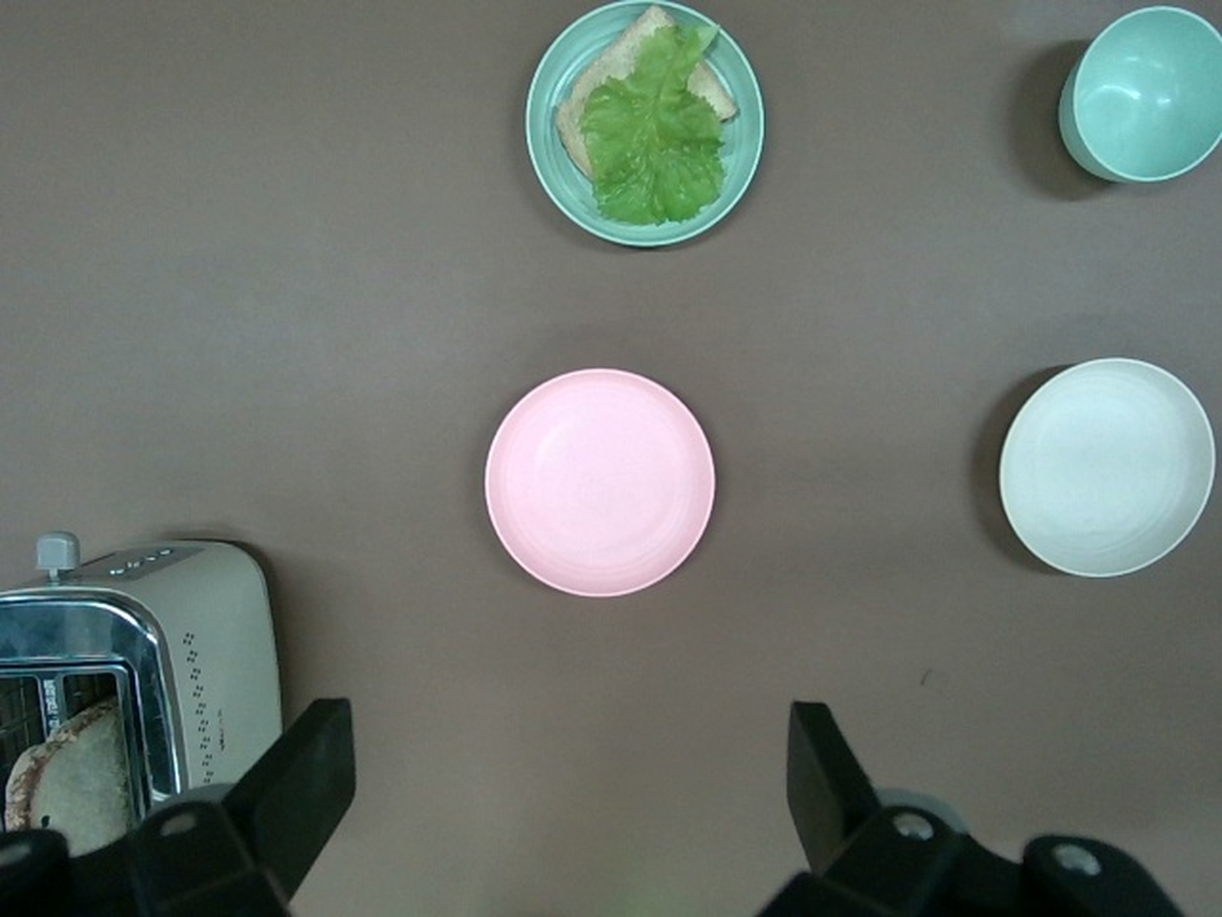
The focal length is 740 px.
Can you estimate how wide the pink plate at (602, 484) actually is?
Approximately 19.9cm.
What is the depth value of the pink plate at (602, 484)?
Approximately 65.8cm.
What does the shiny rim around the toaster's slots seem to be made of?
It seems to be made of polished metal.
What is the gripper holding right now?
The gripper does not appear to be holding anything.
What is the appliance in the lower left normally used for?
Toasting bread
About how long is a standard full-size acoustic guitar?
About one metre
